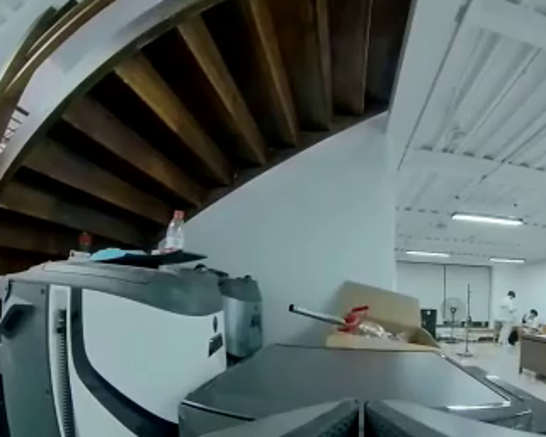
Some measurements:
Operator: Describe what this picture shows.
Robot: It shows a bright indoor workspace seen from beneath a curved wooden staircase, with white and grey machines and an open cardboard box nearby and people in the background.
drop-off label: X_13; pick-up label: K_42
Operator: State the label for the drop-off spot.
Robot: The drop-off label is X_13.
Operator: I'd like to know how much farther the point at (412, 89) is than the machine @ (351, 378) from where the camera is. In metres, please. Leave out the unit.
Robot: 0.99
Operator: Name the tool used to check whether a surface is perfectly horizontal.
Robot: A spirit level.
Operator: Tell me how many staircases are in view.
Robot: There is one staircase in view.
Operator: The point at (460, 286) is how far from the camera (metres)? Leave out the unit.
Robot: 4.03
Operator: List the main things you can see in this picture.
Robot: A wooden staircase, white and grey machines, a clear bottle with a red cap, an open cardboard box, a standing fan, ceiling lights and people in the background.
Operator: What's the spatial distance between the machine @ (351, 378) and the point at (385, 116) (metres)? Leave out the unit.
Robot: 1.99
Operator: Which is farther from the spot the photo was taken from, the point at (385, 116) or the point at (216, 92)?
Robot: point at (385, 116)
